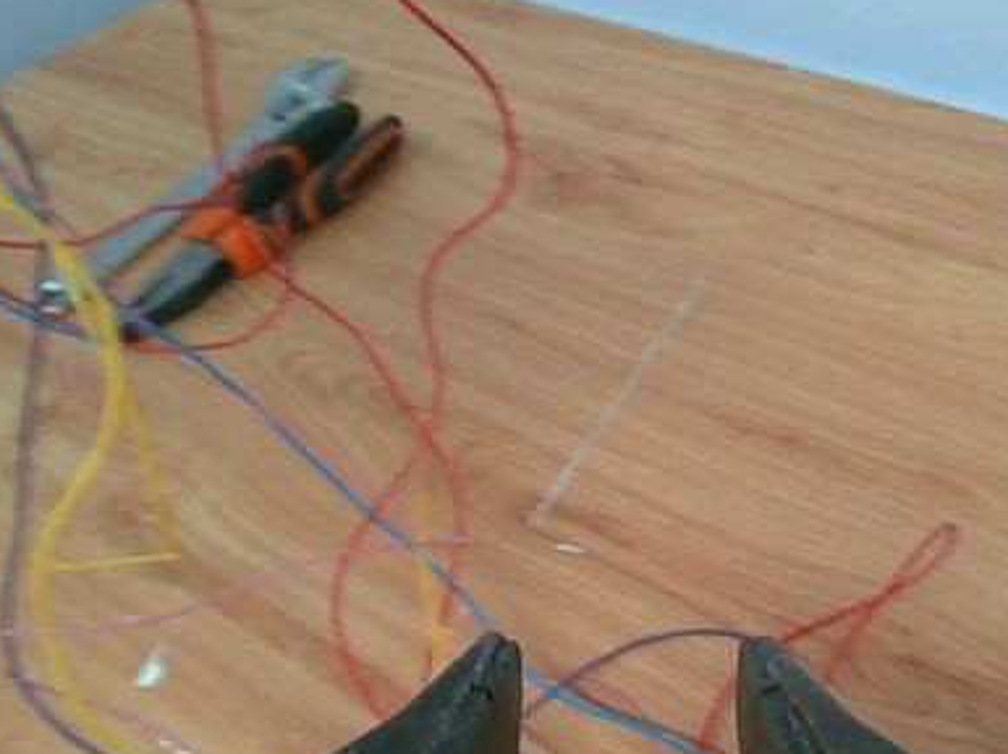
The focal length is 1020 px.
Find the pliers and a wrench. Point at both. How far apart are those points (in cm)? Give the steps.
Pliers: pixel (302, 179), depth ≈ 56.0 cm
Wrench: pixel (312, 85), depth ≈ 61.2 cm
Offset across the image ≈ 7.6 cm
Depth offset = 61.2 − 56.0 = 5.2 cm
Straight-line distance = √(offset across the image² + depth offset²) = √(7.6² + 5.2²) = 9.2 cm
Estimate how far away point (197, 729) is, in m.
0.35
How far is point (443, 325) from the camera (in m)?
0.48
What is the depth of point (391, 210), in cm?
54.4
